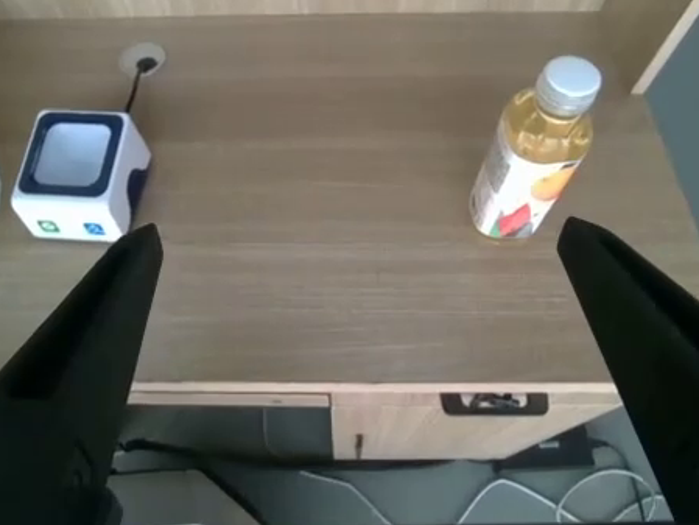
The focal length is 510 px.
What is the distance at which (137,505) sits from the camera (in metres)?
0.972

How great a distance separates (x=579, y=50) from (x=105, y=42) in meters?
0.577

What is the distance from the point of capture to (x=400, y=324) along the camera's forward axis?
455mm

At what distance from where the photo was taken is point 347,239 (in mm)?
491

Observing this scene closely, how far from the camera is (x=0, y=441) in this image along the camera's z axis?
0.212 feet

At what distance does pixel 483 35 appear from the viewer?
640 millimetres

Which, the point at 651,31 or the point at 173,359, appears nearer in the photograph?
the point at 173,359

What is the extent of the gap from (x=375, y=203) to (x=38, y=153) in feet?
1.050

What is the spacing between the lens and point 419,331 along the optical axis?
0.454 m

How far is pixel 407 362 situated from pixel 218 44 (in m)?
0.441

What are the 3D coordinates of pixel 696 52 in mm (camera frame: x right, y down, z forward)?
(1182, -718, 1805)

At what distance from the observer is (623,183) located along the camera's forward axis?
548mm

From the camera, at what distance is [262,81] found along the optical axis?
0.585 metres

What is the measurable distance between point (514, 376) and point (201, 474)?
2.598 ft

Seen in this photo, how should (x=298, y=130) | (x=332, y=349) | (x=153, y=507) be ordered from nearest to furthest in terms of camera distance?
(x=332, y=349) → (x=298, y=130) → (x=153, y=507)

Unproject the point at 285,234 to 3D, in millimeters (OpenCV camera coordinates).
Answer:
(-62, -27, 490)

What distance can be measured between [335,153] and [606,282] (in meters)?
0.454

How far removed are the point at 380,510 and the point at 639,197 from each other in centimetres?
80.8

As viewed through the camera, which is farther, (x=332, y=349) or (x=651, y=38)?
(x=651, y=38)

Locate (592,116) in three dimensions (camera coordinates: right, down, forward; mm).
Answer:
(272, -164, 588)

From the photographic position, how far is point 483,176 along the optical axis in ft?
1.511

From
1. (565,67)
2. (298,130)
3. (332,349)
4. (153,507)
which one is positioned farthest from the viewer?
(153,507)
